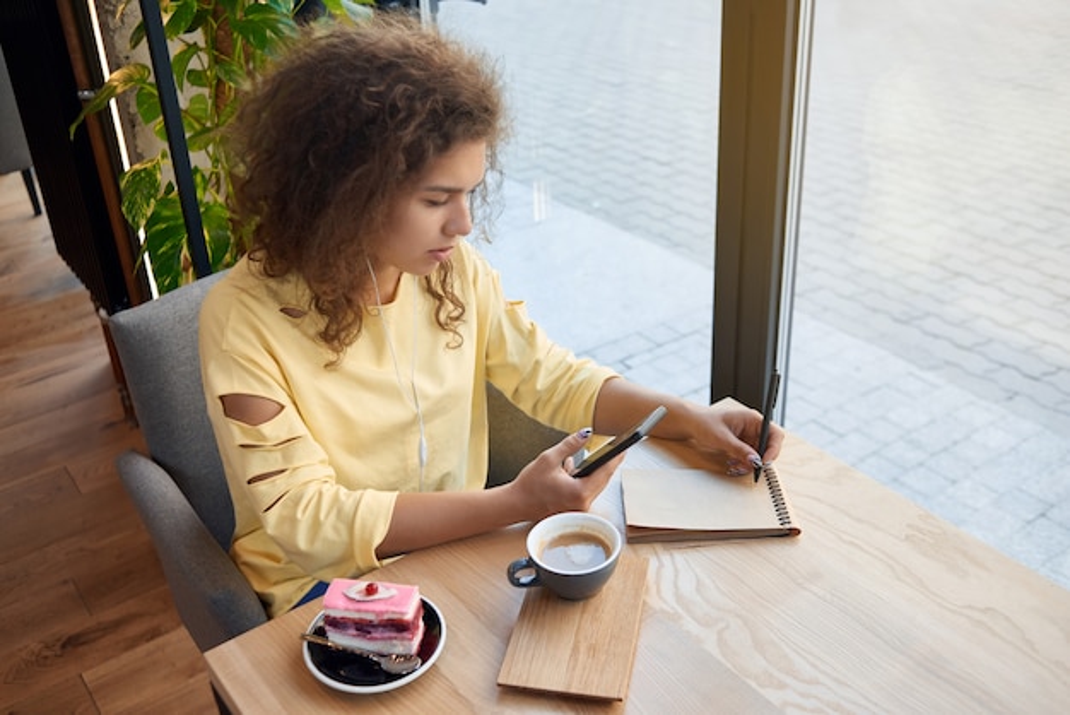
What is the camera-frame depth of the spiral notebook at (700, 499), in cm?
122.3
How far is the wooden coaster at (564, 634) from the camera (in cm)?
103.4
